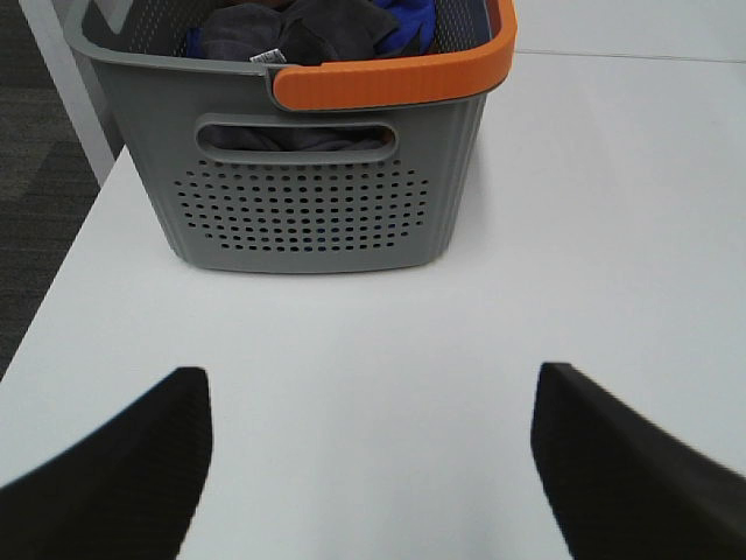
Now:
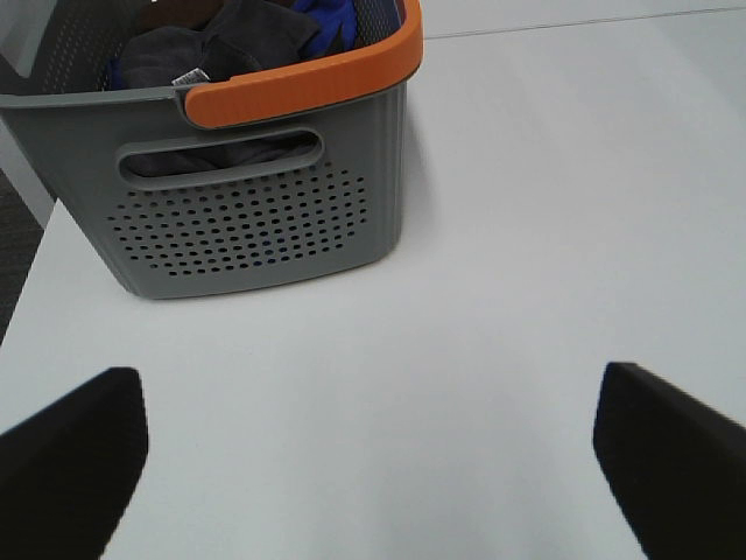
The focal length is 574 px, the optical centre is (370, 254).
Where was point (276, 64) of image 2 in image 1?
[352, 55]
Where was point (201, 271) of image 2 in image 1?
[252, 247]
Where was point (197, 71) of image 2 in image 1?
[276, 52]
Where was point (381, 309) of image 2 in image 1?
[422, 314]
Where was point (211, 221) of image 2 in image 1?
[273, 200]
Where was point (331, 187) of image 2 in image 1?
[395, 185]
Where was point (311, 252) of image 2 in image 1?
[362, 246]
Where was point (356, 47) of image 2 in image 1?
[436, 50]
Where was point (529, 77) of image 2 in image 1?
[599, 104]
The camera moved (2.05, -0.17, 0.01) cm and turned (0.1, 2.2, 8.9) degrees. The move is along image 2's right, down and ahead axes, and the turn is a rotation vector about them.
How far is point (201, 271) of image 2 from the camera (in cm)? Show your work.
Same point in image 1: (252, 247)
Lens distortion: small
With the camera's turn undone = (252, 247) rotated by (-0.1, -2.2, -8.9) degrees = (229, 268)
Disparity in x = 229 - 201 = 28 px
Pixels from centre = 229 - 370 = -141 px
Depth = (focal length * move right - pixels from centre * move ahead) / disparity = (574 * 2.05 - (-141) * 0.01) / 28 = (1176.7 - (-1.41)) / 28 = 1178.11 / 28 = 42.1 cm
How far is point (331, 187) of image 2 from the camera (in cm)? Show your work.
Same point in image 1: (395, 185)
Lens distortion: small
With the camera's turn undone = (395, 185) rotated by (-0.1, -2.2, -8.9) degrees = (362, 185)
Disparity in x = 362 - 331 = 31 px
Pixels from centre = 362 - 370 = -8 px
Depth = (focal length * move right - pixels from centre * move ahead) / disparity = (574 * 2.05 - (-8) * 0.01) / 31 = (1176.7 - (-0.08)) / 31 = 1176.78 / 31 = 38.0 cm
